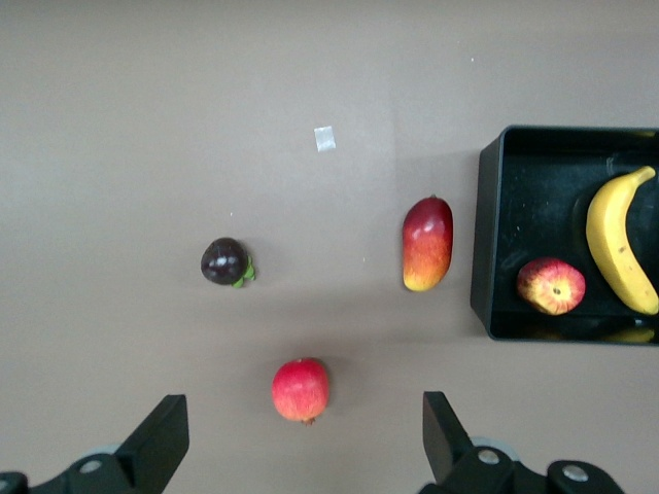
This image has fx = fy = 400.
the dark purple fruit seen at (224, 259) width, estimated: 6 centimetres
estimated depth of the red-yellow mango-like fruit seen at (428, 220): 48 centimetres
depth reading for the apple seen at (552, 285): 47 centimetres
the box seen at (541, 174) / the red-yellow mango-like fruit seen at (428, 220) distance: 18 centimetres
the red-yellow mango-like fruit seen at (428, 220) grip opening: 6 centimetres
